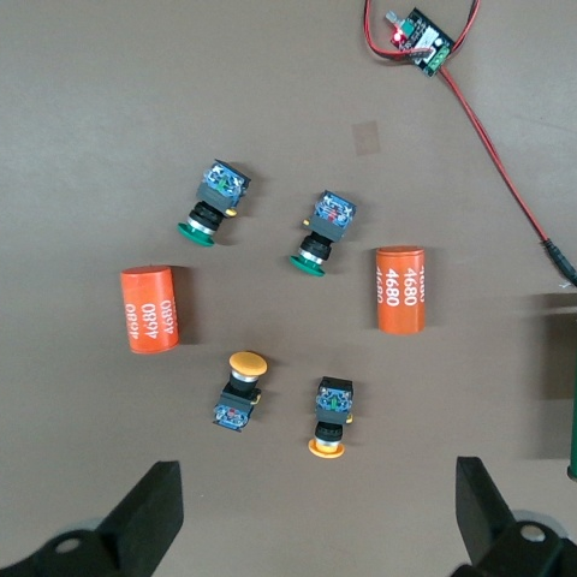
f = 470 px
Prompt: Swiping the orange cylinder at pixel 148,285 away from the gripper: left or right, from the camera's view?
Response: Left

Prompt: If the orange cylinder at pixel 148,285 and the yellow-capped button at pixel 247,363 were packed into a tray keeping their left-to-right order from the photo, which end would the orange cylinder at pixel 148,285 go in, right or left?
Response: Left

